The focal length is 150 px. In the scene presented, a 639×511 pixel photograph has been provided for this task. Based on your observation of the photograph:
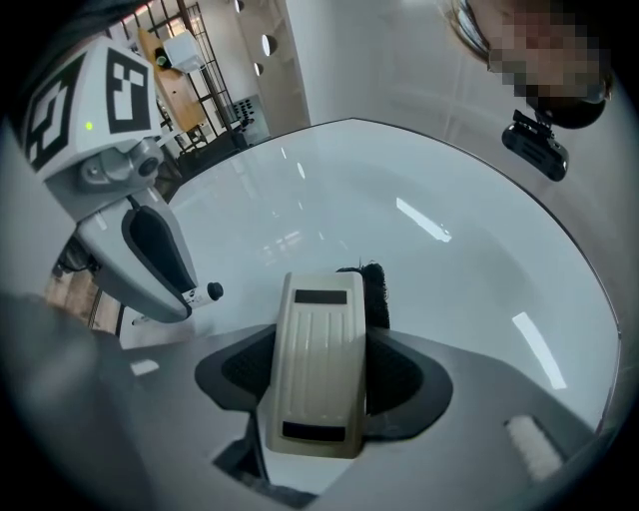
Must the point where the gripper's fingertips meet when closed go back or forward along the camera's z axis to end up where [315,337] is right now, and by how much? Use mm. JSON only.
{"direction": "back", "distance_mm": 29}

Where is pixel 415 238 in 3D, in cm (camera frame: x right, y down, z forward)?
(10.1, -1.8, 14.5)

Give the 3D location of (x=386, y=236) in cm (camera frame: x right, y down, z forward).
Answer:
(7.0, -2.0, 15.3)

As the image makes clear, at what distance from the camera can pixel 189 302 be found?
3.47 inches

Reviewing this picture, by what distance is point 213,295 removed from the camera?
0.315ft

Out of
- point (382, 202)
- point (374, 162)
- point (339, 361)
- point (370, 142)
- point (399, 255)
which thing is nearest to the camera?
point (339, 361)

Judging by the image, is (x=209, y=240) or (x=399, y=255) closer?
(x=399, y=255)

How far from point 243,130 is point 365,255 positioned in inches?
200.52

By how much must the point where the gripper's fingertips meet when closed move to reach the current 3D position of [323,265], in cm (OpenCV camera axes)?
(1.0, -4.2, 3.7)

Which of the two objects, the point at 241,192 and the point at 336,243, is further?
the point at 241,192

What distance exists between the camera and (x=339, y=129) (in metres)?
0.46

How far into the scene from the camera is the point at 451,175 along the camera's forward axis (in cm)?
20.9

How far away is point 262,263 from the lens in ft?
0.52

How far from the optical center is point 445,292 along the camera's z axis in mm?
107

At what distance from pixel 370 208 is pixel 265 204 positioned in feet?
0.53

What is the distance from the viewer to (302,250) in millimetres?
159

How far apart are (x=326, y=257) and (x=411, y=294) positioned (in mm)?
84

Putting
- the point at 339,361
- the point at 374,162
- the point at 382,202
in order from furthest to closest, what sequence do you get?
the point at 374,162 → the point at 382,202 → the point at 339,361

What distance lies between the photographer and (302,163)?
30.2 centimetres

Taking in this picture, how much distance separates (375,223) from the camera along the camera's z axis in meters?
0.17

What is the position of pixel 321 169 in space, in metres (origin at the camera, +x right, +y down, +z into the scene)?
(0.002, -0.165, 0.269)

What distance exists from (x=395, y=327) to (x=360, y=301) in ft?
0.15

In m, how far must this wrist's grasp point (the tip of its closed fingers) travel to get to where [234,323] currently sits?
0.08

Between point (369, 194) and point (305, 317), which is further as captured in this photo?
point (369, 194)

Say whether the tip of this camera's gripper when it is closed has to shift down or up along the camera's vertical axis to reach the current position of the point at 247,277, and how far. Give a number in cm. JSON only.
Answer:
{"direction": "up", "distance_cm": 2.8}

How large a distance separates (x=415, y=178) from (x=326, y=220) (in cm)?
17.5

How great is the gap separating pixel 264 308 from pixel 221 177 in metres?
0.44
